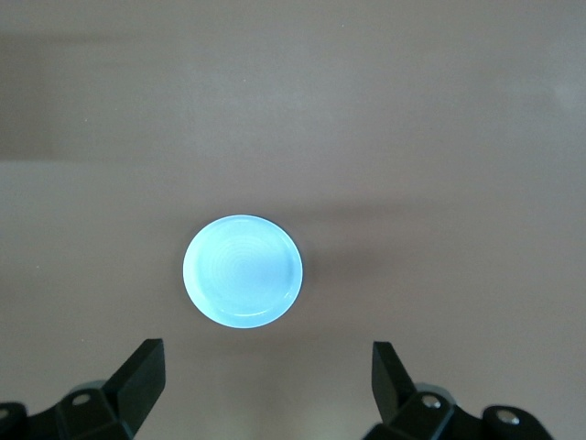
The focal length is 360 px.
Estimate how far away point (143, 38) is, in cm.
49.9
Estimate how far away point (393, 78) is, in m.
0.519
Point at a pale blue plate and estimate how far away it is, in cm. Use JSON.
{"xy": [243, 269], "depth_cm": 56.5}
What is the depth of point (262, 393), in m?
0.608
